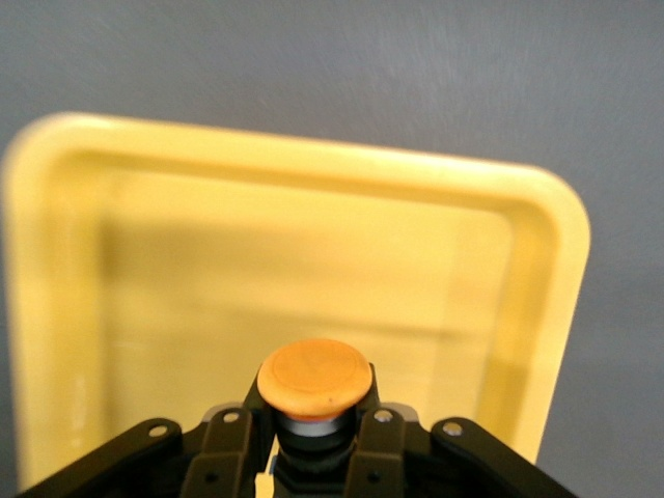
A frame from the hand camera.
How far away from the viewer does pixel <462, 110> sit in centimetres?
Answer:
roughly 20.3 cm
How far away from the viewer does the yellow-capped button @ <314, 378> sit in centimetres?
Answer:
roughly 13.0 cm
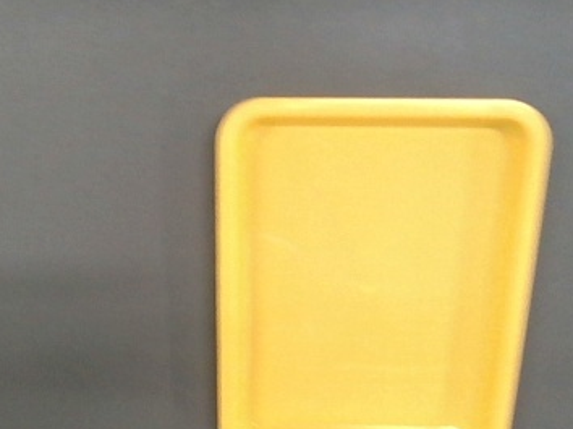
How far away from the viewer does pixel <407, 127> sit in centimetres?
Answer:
roughly 54.9 cm
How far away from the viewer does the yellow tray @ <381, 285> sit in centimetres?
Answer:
roughly 57.3 cm
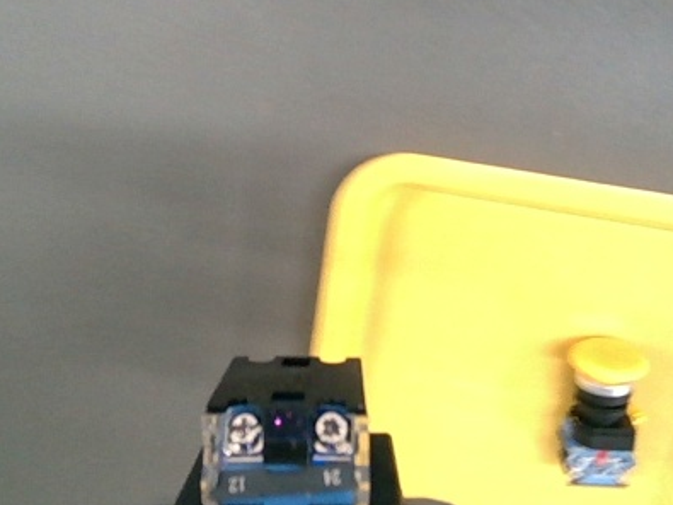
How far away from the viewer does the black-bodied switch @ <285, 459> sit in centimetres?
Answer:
roughly 11.4 cm
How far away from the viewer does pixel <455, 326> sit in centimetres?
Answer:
roughly 37.4 cm
